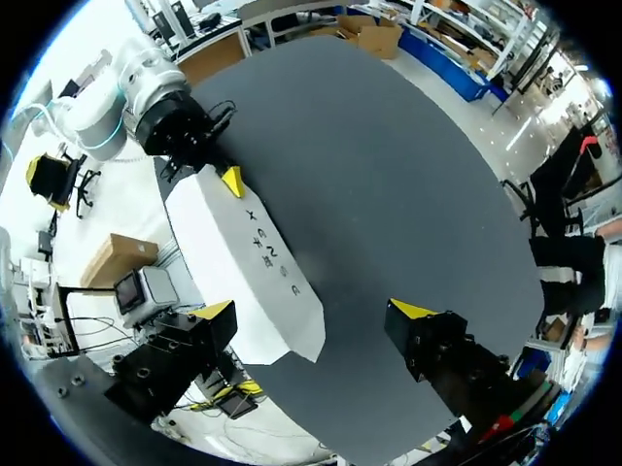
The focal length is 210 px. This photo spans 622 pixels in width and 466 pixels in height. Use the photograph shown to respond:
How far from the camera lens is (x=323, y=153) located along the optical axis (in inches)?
14.49

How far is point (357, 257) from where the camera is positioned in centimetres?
32.8

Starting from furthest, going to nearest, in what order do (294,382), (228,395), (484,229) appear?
(228,395) → (484,229) → (294,382)

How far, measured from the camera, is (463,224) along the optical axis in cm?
32.8

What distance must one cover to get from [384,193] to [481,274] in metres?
0.267

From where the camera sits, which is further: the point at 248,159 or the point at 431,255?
the point at 248,159

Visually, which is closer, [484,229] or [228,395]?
[484,229]

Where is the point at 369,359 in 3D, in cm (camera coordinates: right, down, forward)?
(9.6, 21.5, 29.3)

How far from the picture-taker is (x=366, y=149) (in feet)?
1.202

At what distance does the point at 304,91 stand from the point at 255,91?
130 millimetres

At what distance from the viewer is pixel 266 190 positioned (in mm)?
358

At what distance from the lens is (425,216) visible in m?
0.335

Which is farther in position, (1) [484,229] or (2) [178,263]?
(2) [178,263]

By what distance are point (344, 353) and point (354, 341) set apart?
28 mm

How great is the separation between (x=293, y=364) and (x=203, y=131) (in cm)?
37.5

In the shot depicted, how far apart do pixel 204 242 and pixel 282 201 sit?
0.197 m

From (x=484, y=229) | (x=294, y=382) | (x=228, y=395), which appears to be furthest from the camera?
(x=228, y=395)

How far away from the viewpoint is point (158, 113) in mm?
142

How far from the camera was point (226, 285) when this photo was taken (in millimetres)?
169

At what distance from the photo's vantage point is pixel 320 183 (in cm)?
35.6

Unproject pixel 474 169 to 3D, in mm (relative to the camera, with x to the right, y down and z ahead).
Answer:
(375, -149, 349)

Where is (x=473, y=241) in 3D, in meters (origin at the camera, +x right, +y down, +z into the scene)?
(0.323, 0.015, 0.320)

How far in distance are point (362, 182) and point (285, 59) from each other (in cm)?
46.9
